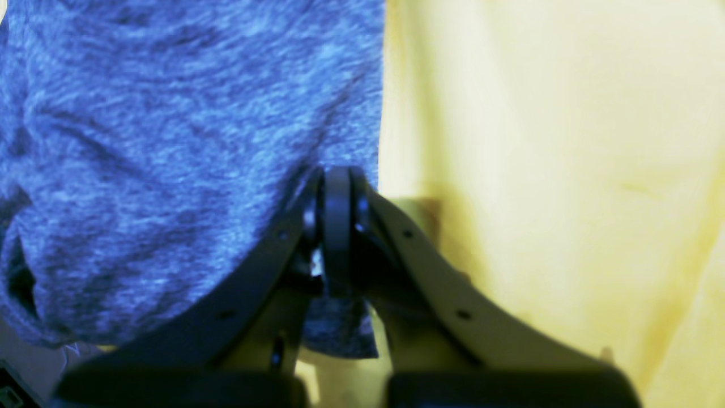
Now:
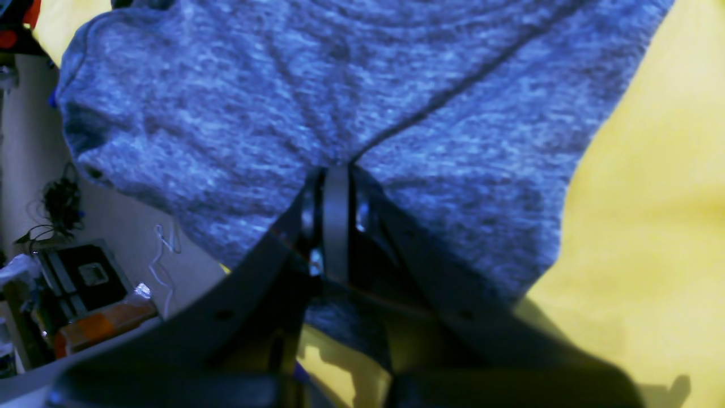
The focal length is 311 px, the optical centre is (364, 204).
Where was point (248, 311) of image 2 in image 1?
on the gripper
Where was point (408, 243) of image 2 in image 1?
on the gripper
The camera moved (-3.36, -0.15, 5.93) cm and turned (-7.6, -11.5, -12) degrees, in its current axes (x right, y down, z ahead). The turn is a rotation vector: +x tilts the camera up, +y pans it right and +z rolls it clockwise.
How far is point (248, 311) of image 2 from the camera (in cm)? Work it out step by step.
Same point in image 1: it moves with the camera, so can't triangulate
Depth by eye ≈ 6.0 cm
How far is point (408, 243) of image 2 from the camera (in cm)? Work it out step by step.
Same point in image 1: it moves with the camera, so can't triangulate
Depth by eye ≈ 8.0 cm
